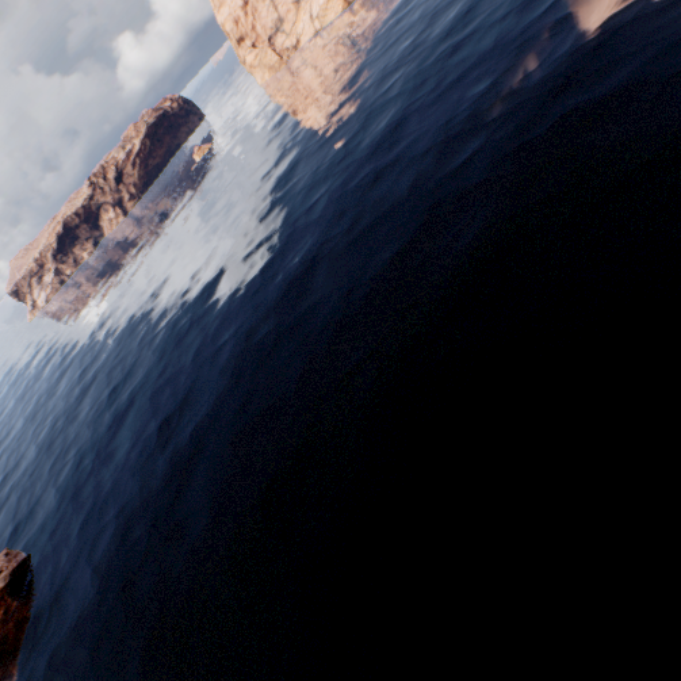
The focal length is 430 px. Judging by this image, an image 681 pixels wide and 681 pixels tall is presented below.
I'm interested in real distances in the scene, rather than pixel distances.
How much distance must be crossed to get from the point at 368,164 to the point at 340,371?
27.5 m

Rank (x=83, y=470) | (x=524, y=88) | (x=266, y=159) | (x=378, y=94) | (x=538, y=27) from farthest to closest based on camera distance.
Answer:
1. (x=266, y=159)
2. (x=378, y=94)
3. (x=83, y=470)
4. (x=538, y=27)
5. (x=524, y=88)

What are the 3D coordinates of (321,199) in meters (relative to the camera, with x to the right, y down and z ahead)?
(-2.26, -16.01, 50.45)

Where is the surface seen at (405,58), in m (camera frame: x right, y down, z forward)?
(8.54, -37.39, 60.02)

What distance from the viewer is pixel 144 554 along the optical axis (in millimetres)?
32280

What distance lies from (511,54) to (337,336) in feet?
104

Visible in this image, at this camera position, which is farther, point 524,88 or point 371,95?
point 371,95

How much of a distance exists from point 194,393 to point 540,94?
39.5m

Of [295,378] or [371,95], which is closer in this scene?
[295,378]

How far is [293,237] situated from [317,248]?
6.72 metres

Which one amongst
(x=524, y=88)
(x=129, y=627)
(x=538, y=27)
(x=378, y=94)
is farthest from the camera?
(x=378, y=94)

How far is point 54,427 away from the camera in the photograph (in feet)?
214

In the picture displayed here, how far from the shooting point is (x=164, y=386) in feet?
158

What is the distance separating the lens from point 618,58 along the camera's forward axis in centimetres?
3170

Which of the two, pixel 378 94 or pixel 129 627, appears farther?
pixel 378 94

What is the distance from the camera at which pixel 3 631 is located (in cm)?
3887

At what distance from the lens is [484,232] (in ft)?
97.4

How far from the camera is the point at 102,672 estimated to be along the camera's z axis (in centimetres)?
2759

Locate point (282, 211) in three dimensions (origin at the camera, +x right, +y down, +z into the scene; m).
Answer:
(-7.57, -16.39, 56.36)

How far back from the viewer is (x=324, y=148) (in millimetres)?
60208

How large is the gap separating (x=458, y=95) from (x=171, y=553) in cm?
4786

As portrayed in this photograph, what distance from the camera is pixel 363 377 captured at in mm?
28668

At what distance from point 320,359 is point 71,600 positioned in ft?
96.7
